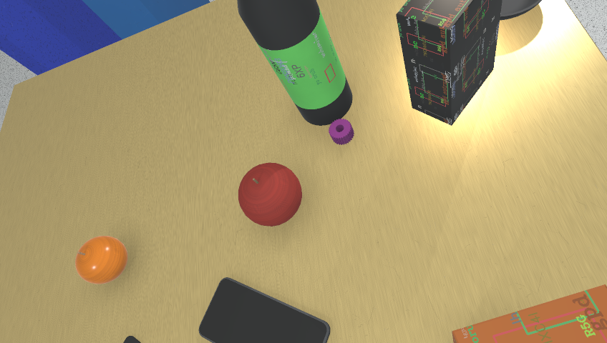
Between the box at pixel x=447, y=52 and the phone at pixel x=257, y=318, the one that comes first in depth is the box.
Relative to the camera, pixel x=577, y=14 is deeper than the gear at pixel x=341, y=131 by 101.5 cm.
The camera is separated from pixel x=313, y=33 by 39.7 cm.
